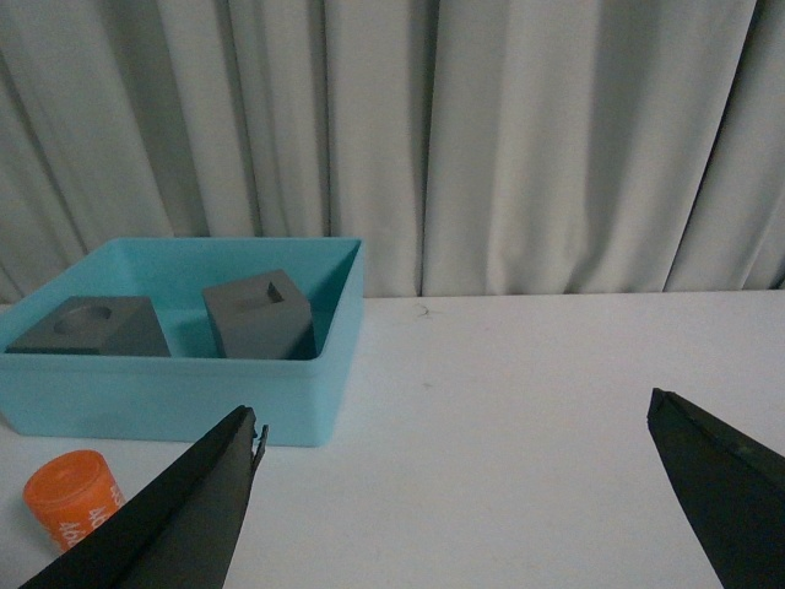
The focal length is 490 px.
how much left or right till im lined up with the orange cylinder at (71, 493)
I need it in centimetres.

21.0 to the left

Side of the box at (64, 395) with respect to the end effector: left or right?

left

The square-recess gray cube at (260, 313) on the left side of the tool? Answer yes or no.

yes

